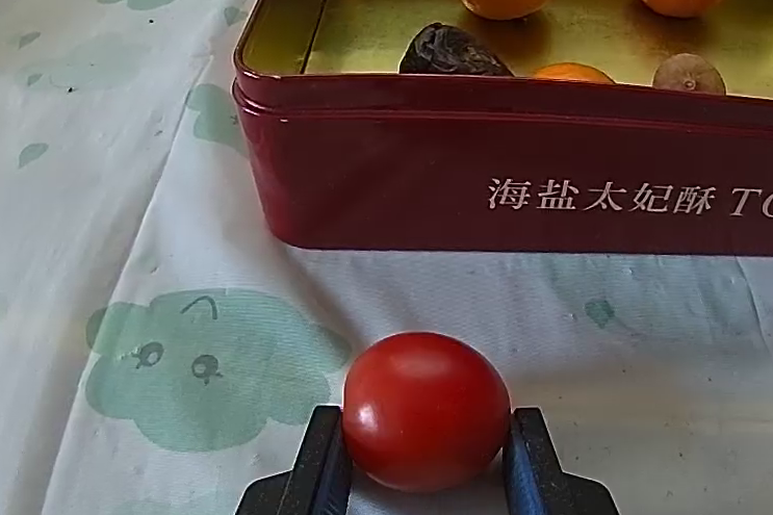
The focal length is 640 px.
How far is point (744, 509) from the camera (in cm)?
11.7
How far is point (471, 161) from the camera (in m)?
0.14
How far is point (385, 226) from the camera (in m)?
0.16
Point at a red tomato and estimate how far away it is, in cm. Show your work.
Location: (429, 411)
Edge pixels: (343, 412), (509, 412)
Apparent size = 509 - 343 = 166 px
True size: about 2.9 cm
Distance from the camera = focal length * true size / apparent size = 640 * 2.9 / 166 = 11.2 cm
